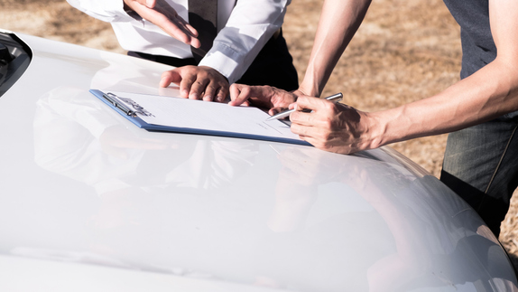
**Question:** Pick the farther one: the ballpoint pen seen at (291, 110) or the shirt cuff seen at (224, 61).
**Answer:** The shirt cuff

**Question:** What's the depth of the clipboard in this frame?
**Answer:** 154cm

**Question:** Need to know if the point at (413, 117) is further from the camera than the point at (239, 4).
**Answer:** No

